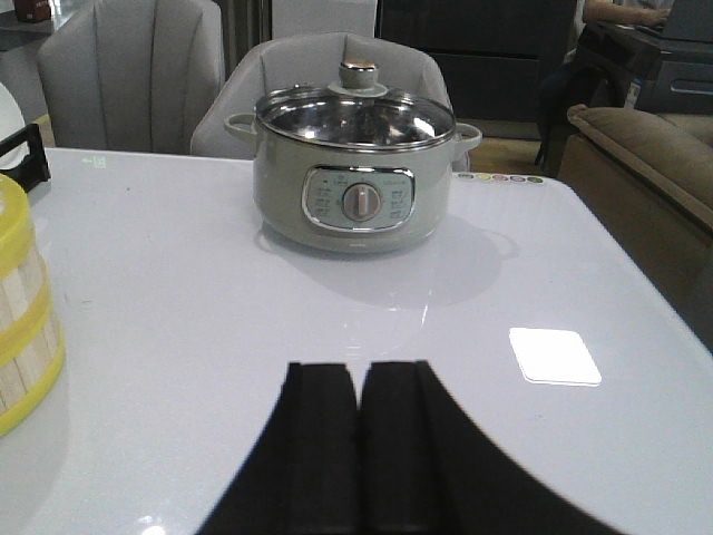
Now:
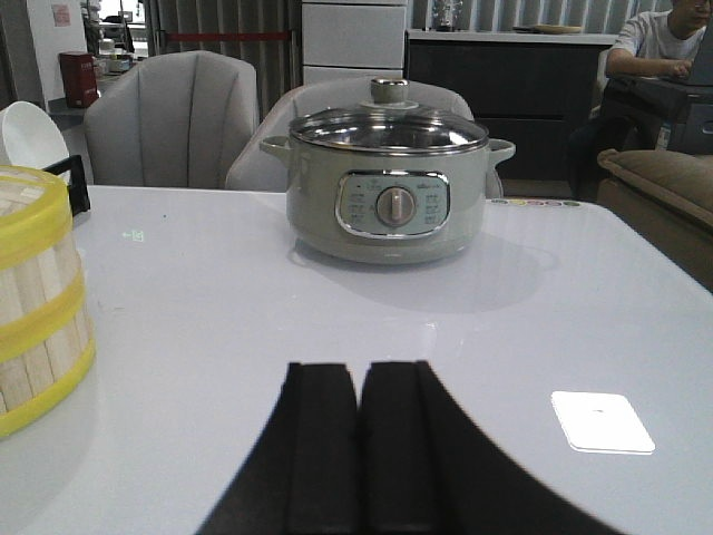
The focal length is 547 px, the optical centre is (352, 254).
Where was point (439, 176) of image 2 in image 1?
[405, 173]
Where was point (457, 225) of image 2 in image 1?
[421, 216]
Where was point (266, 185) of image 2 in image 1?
[233, 149]
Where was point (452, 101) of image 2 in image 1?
[424, 66]
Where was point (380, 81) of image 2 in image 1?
[349, 66]
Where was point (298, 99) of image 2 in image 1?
[265, 55]
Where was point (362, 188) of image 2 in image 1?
[329, 183]
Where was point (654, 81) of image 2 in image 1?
[629, 32]
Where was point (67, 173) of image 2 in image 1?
[24, 144]
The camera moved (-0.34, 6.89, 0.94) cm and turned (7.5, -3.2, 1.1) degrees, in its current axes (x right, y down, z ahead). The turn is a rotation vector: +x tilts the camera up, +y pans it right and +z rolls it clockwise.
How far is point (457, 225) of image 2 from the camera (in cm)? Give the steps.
In image 1: (421, 216)
Lens distortion: small
With the camera's turn undone = (421, 216) rotated by (-7.5, 3.2, -1.1) degrees = (452, 286)
Shift in y = 286 - 225 = 61 px
Pixels from centre = 286 - 254 = 32 px
Depth = (focal length · move down - pixels from centre · move ahead) / shift = (547 · 6.89 - 32 · 0.94) / 61 = (3768.83 - 30.08) / 61 = 3738.75 / 61 = 61.3 cm
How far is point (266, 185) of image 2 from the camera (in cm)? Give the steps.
In image 1: (233, 149)
Lens distortion: small
With the camera's turn undone = (233, 149) rotated by (-7.5, 3.2, -1.1) degrees = (265, 224)
Shift in y = 224 - 185 = 39 px
Pixels from centre = 224 - 254 = -30 px
Depth = (focal length · move down - pixels from centre · move ahead) / shift = (547 · 6.89 - (-30) · 0.94) / 39 = (3768.83 - (-28.2)) / 39 = 3797.03 / 39 = 97.4 cm
